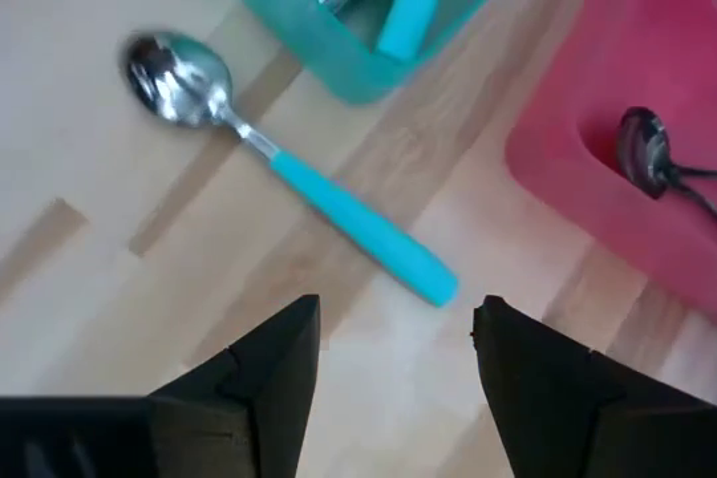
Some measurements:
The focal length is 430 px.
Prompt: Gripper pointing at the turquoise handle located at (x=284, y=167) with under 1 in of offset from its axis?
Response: no

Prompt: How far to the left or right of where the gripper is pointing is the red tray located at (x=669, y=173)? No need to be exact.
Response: 16 cm to the right or so.

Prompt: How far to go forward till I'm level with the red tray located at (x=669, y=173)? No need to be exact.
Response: The red tray located at (x=669, y=173) is 14 cm ahead.

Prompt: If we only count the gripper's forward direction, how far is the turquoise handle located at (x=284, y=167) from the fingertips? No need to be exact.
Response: 10 cm ahead.

